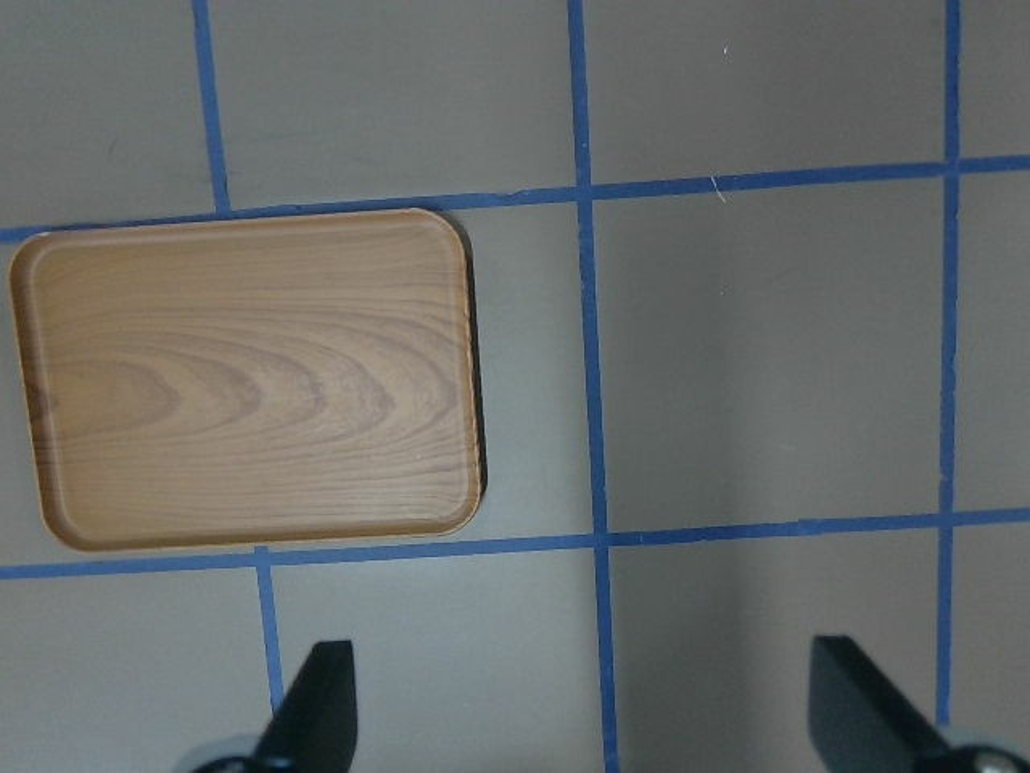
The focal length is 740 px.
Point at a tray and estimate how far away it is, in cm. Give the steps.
Position in the image: (245, 379)
Edge pixels: (25, 397), (474, 368)
Size in the image = √((474 - 25)² + (397 - 368)²) = 450 px
Real size ≈ 31.1 cm
Depth = focal length · real size / size in the image = 740 · 31.1 / 450 = 51.1 cm
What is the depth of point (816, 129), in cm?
48.2
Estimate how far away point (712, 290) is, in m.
0.498
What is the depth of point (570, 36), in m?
0.477
